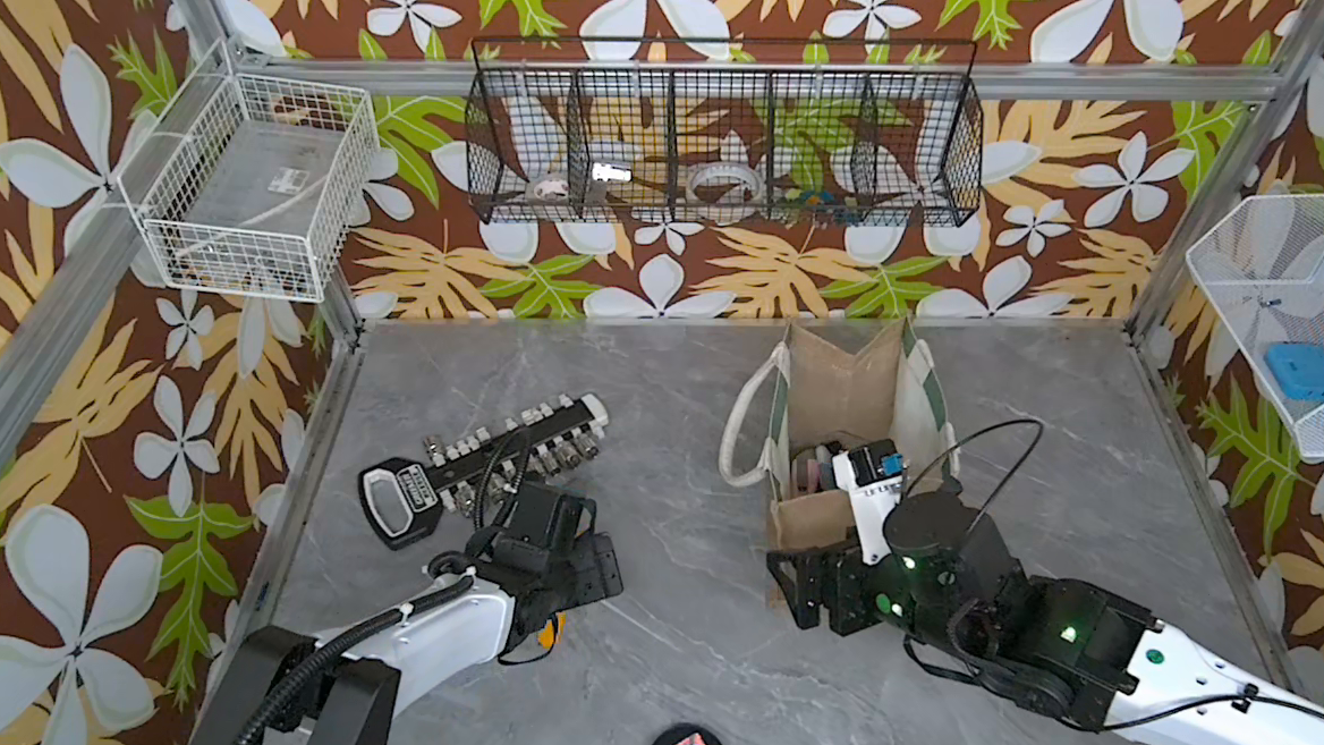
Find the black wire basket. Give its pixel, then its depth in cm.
(611, 130), 99.7 cm
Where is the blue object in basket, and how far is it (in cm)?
(1305, 372), 82.3 cm
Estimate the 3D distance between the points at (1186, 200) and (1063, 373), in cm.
27.2
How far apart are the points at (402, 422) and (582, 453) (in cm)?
25.3
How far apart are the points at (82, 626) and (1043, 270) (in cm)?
119.5
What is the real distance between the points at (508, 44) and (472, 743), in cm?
75.6
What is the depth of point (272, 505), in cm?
108.2
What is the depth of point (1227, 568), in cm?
99.9
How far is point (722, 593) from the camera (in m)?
0.955
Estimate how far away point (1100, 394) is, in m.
1.151
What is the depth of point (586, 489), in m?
1.044
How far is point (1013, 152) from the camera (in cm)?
103.9
